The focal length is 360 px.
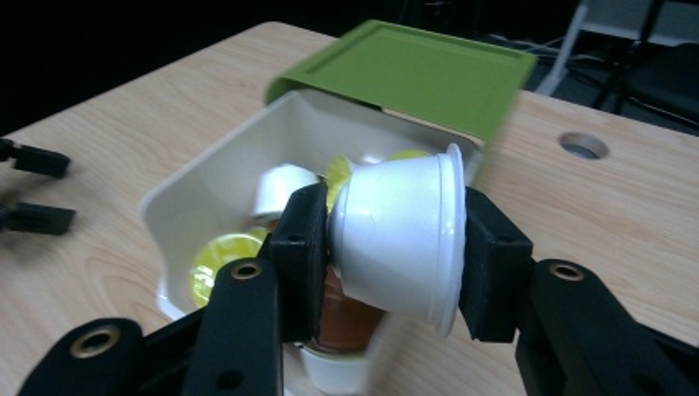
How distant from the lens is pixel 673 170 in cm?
35.3

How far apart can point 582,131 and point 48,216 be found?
52.8cm

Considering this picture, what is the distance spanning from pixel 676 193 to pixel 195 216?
16.33 inches

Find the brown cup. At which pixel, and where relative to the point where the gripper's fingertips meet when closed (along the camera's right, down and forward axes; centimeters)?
(347, 322), offset (-0.9, 5.0, 5.6)

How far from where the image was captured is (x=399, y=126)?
0.718ft

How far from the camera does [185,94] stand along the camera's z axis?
47.0 cm

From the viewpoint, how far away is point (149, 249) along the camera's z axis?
295mm

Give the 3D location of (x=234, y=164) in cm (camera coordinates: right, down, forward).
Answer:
(-7.0, -2.2, 22.2)

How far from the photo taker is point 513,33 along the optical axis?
194.1 cm

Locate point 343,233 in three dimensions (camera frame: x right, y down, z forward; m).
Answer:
(-0.001, 0.009, 0.092)

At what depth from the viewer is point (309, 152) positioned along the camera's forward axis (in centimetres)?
27.2

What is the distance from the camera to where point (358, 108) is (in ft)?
0.74

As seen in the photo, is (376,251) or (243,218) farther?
(243,218)

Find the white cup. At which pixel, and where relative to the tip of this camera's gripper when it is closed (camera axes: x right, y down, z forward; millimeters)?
(401,236), offset (4, 1, -27)

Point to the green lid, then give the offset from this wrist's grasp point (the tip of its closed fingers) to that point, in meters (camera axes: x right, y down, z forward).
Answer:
(412, 70), offset (0.035, -0.096, 0.131)

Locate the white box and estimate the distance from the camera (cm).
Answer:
[185,193], 20.0 cm

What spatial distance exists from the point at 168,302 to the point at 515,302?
0.19m

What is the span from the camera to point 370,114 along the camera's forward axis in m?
0.23

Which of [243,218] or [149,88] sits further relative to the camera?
[149,88]

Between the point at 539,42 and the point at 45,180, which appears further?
the point at 539,42

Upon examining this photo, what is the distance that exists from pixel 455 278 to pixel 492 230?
0.01m
